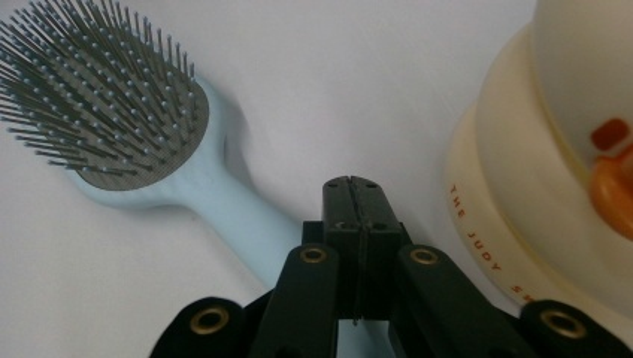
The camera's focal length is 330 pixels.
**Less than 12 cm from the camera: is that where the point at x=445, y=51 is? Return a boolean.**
false

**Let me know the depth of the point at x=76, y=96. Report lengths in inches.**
5.2 in

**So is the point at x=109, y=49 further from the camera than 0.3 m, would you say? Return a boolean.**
false

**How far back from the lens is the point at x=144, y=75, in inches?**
5.4 in

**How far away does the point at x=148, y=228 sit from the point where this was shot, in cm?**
14.3 cm

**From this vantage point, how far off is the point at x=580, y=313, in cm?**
5.5 cm

